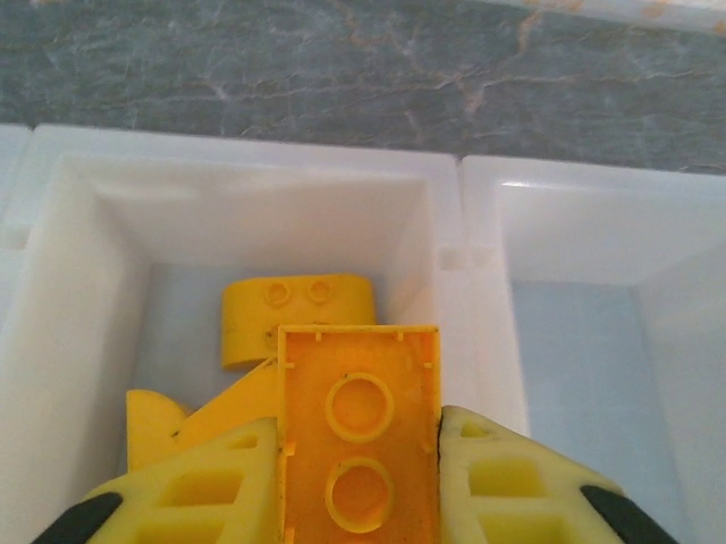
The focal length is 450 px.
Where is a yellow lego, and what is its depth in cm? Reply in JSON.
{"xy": [258, 305], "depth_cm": 16.8}
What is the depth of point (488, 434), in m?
0.081
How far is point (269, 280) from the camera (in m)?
0.172
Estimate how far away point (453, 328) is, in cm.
11.2
